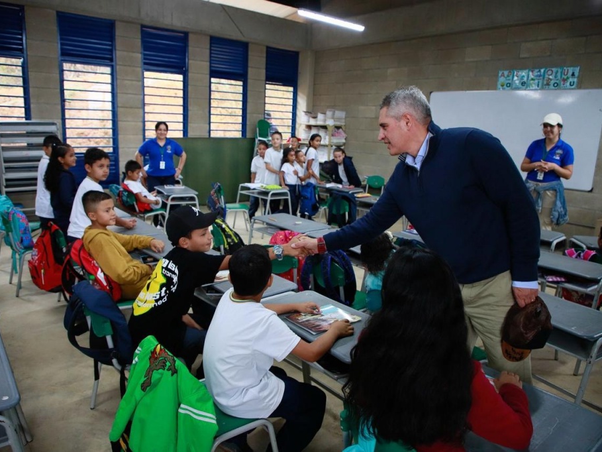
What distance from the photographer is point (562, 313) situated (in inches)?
85.0

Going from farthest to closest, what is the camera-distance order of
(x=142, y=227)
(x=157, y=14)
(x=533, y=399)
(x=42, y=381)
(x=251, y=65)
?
(x=251, y=65) > (x=157, y=14) > (x=142, y=227) > (x=42, y=381) > (x=533, y=399)

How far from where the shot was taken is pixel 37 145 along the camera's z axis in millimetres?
6262

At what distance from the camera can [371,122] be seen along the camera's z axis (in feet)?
27.9

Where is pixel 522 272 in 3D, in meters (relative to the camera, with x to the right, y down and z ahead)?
(0.78, 0.16, 1.61)

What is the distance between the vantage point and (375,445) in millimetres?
1248

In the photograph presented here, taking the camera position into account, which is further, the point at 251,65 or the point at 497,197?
the point at 251,65

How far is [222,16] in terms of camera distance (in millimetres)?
8051

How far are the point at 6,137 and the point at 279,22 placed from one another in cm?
530

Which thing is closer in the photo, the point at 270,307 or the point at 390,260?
the point at 390,260

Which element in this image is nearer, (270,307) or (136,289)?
(270,307)

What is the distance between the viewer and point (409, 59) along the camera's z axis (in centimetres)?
777

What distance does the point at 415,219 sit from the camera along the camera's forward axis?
1859 mm

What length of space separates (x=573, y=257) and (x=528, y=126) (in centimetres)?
361

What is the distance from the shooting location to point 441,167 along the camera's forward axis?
1706 mm

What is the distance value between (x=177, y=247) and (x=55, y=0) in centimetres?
617

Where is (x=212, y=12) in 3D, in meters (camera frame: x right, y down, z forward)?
(-1.55, -3.72, 7.92)

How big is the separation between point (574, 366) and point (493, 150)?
7.52ft

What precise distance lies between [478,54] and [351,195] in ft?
10.3

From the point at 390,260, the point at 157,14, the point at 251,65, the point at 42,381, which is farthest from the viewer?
the point at 251,65

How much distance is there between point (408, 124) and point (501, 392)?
0.98 metres

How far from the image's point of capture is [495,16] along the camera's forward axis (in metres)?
6.47

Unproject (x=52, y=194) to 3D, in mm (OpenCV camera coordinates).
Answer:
(-2161, -274, 3927)
